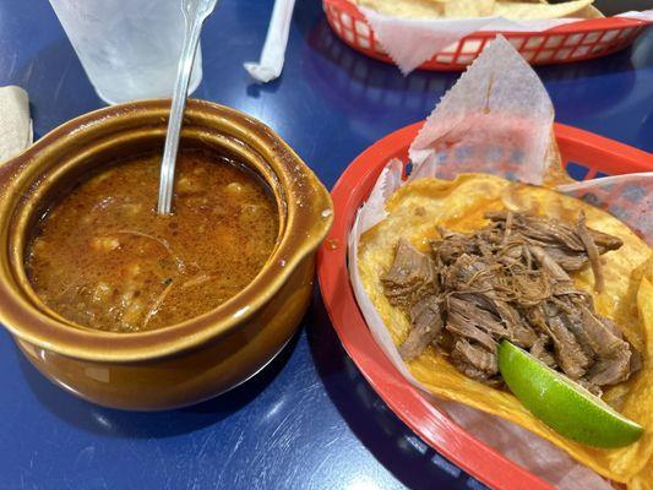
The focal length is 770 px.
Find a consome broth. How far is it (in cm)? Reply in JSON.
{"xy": [151, 248], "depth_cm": 29.2}
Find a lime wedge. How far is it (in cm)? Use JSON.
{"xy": [564, 402], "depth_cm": 28.1}
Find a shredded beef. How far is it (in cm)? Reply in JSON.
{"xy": [511, 298], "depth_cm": 32.4}
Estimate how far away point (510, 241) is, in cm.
33.7
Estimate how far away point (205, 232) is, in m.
0.299
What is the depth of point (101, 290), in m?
0.279
